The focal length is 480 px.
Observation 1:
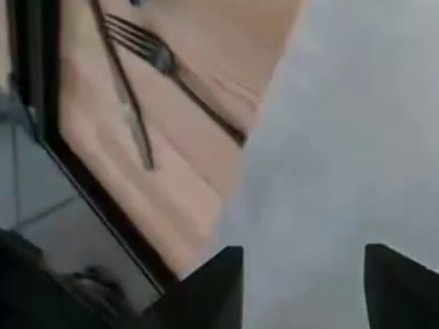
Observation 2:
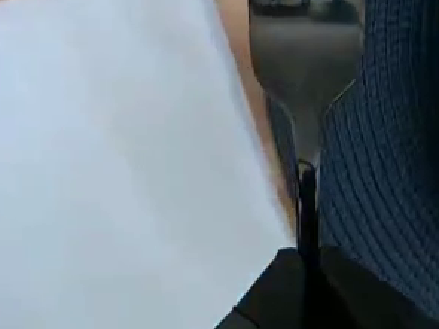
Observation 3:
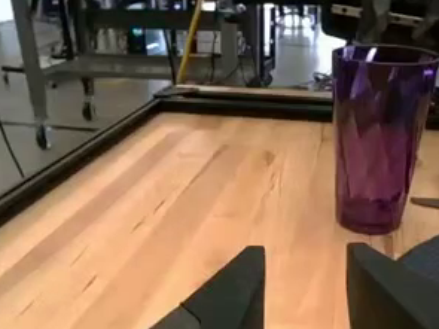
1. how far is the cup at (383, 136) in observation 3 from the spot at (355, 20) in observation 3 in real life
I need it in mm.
215 millimeters
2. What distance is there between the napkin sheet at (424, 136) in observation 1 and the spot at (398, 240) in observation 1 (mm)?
66 millimeters
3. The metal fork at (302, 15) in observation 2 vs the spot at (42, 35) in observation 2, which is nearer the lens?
the metal fork at (302, 15) in observation 2
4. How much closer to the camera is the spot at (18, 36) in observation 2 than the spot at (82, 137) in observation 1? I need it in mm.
358 millimeters
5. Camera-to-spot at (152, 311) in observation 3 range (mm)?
342 millimeters
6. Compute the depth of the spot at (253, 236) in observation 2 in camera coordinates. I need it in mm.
200 millimeters
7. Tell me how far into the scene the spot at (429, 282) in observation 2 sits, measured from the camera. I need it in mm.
199 millimeters
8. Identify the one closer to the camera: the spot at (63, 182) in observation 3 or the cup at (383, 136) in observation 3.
the cup at (383, 136) in observation 3
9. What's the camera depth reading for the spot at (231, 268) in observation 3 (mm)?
91 millimeters
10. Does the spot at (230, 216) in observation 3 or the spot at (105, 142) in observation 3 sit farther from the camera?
the spot at (105, 142) in observation 3
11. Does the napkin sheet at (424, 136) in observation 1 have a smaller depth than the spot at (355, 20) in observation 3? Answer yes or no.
yes
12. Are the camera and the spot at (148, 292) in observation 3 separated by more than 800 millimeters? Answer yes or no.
no
